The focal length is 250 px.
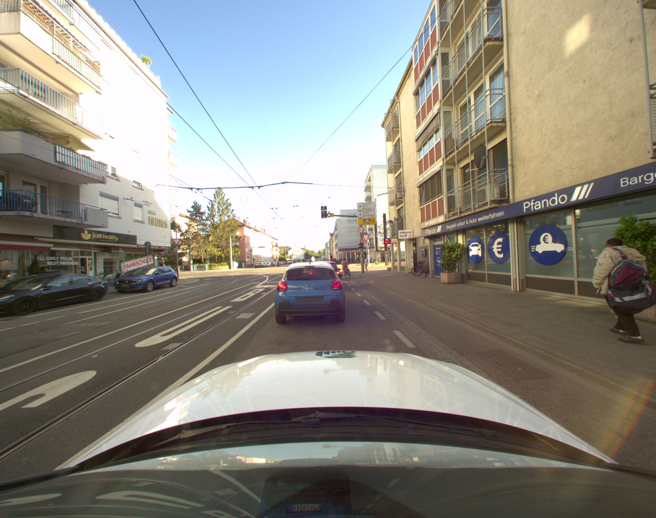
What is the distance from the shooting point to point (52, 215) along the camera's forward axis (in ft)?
48.0

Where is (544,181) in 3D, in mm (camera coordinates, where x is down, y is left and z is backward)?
(-2201, -6187, -7168)

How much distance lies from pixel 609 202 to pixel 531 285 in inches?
112

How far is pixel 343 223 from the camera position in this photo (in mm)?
74110

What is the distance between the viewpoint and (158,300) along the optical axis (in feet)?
34.8

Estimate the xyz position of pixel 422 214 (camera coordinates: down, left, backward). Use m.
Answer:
(-2.48, -5.27, -14.36)

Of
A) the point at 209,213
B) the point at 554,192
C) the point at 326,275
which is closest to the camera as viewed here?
the point at 326,275

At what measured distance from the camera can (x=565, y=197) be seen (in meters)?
6.07

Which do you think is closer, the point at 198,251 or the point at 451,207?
the point at 451,207

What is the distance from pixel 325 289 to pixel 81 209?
736 inches

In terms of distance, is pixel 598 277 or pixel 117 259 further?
pixel 117 259

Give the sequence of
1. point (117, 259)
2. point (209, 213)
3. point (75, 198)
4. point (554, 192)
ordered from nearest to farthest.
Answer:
point (554, 192) < point (75, 198) < point (117, 259) < point (209, 213)

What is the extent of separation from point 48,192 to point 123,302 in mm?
10448

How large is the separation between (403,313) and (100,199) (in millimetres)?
21246

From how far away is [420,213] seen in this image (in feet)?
47.9

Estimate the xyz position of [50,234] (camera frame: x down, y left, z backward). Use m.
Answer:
(-1.28, 15.55, -13.52)

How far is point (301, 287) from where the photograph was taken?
5.73 metres

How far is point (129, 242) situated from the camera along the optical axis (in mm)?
19008

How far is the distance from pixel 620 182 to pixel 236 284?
57.3 feet

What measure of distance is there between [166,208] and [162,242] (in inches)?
135

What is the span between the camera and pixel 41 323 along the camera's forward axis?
280 inches

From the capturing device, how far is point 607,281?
373 centimetres

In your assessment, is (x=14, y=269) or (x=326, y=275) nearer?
(x=326, y=275)
